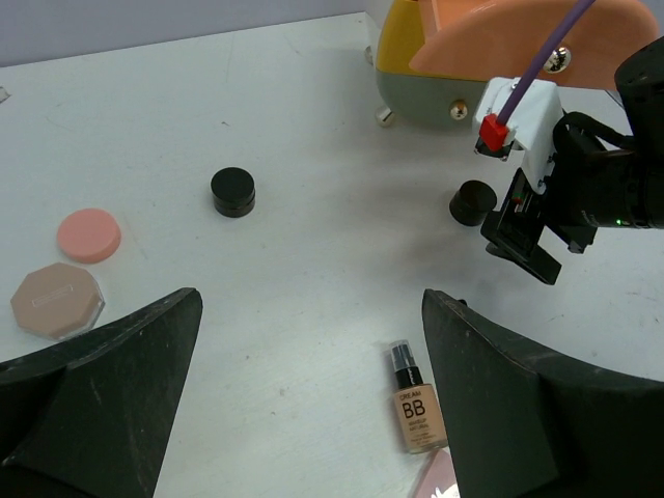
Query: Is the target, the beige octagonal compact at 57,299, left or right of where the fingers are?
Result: Left!
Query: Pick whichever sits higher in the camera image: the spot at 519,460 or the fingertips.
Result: In the camera image, the fingertips appear higher than the spot at 519,460.
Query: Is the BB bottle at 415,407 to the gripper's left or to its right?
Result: My answer: right.
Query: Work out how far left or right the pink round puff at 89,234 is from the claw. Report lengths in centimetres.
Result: Around 22.6 centimetres to the left.
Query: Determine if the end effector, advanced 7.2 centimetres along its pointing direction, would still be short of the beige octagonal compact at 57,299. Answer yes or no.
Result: yes
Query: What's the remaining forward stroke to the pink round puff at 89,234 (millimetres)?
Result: Something like 182 millimetres.
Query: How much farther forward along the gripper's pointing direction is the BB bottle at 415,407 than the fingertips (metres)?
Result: 0.037 metres.
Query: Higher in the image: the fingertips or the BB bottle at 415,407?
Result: The fingertips are higher in the image.
